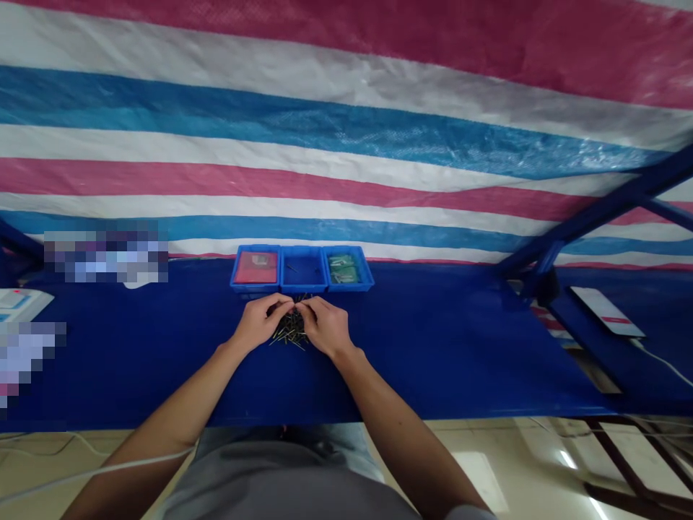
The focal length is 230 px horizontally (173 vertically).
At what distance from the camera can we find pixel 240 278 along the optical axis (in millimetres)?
424

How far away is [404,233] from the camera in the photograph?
55.9 centimetres

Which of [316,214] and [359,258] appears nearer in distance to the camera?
[316,214]

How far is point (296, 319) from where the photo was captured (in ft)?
1.409

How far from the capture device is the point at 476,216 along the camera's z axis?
538 millimetres

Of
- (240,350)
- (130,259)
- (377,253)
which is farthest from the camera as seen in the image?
(377,253)

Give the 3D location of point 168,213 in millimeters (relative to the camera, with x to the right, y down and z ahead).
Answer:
(-350, -121, 395)

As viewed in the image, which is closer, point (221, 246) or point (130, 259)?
point (130, 259)

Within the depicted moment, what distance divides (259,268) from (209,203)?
19.8cm

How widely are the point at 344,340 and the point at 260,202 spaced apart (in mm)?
378

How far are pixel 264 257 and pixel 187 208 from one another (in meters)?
0.198

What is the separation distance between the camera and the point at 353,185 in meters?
0.418

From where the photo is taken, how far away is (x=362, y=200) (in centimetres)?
46.5

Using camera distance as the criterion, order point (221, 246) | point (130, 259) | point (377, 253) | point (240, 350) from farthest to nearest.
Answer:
1. point (377, 253)
2. point (221, 246)
3. point (130, 259)
4. point (240, 350)

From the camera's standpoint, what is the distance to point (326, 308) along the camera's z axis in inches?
14.56

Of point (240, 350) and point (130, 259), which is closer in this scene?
point (240, 350)

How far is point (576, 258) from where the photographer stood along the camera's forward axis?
0.704 m

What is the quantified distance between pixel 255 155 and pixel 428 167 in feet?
0.933

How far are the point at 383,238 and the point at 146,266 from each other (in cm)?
52.1

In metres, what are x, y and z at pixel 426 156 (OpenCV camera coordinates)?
(0.123, -0.215, 0.380)

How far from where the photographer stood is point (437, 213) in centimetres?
52.4

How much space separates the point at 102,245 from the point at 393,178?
55.3 cm

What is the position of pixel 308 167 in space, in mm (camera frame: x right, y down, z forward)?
(-66, -207, 377)
